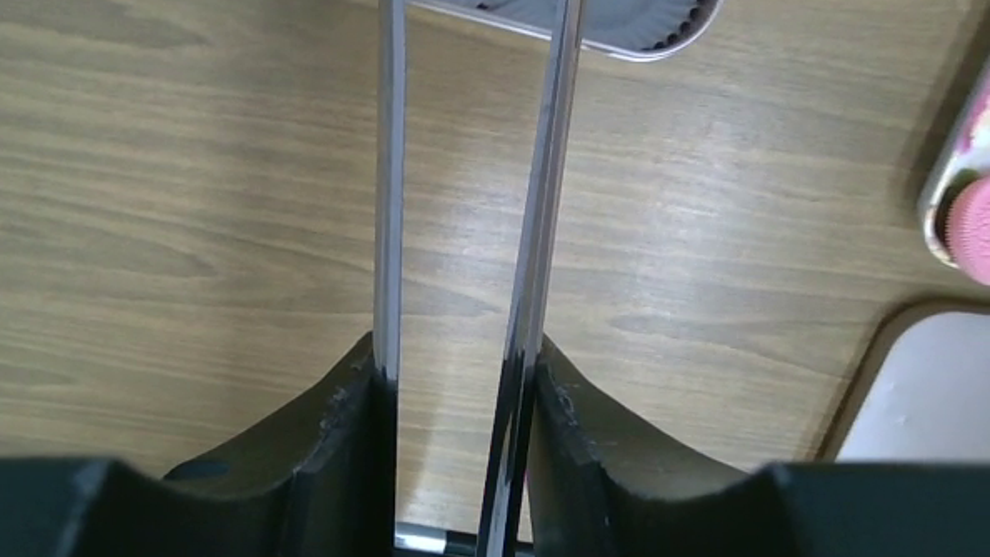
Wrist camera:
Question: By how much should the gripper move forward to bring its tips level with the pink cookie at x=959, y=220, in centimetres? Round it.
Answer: ~9 cm

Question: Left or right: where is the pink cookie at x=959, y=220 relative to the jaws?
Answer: Right

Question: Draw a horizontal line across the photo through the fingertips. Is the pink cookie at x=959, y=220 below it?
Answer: No

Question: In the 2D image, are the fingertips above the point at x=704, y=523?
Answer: Yes

